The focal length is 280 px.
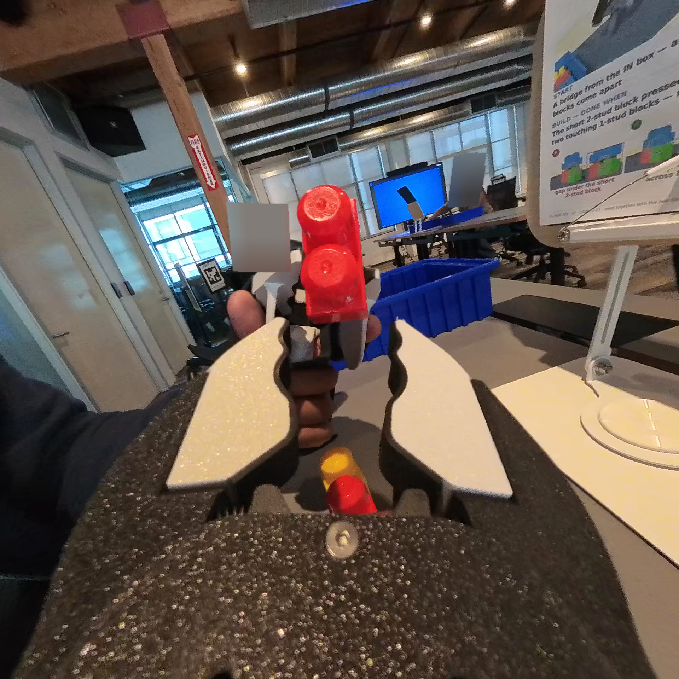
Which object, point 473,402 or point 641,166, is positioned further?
point 641,166

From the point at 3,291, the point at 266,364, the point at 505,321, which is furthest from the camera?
the point at 3,291

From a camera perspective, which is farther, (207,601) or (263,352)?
(263,352)

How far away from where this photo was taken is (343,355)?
0.673 feet

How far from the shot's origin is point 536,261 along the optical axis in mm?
3195

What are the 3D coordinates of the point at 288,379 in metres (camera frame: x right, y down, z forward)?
(-0.020, 0.015, 0.109)

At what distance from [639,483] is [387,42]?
5.369 meters

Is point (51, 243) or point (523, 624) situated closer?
point (523, 624)

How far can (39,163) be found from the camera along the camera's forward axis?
7.809 feet

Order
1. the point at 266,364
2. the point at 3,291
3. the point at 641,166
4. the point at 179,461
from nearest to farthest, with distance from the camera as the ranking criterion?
the point at 179,461 < the point at 266,364 < the point at 641,166 < the point at 3,291

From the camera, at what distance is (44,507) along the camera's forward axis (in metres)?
0.283

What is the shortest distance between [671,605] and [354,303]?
219mm

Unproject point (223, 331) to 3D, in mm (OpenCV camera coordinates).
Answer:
(-1744, -119, 4276)

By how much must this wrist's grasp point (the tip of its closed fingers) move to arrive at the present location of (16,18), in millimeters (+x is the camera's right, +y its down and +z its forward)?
(-2408, -2381, 1976)

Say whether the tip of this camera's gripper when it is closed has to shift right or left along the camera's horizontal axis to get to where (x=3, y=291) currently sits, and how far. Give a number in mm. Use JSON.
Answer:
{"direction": "left", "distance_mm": 2064}

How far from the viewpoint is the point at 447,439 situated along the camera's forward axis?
0.073 meters

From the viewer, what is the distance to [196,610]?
0.042 meters

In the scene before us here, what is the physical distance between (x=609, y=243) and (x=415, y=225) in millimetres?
3882

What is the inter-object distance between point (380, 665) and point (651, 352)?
1.459 ft

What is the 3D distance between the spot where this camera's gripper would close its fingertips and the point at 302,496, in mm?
206

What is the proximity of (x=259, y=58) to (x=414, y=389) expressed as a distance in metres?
4.858

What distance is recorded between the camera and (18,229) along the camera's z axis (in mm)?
2056

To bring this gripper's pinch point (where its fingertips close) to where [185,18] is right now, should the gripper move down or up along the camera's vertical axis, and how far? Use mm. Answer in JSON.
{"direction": "up", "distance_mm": 2574}

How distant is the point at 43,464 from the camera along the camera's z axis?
0.283m

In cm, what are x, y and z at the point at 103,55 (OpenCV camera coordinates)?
(-193.4, -233.1, 233.7)

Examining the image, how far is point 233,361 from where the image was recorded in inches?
3.81

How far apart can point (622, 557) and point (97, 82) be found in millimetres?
4883
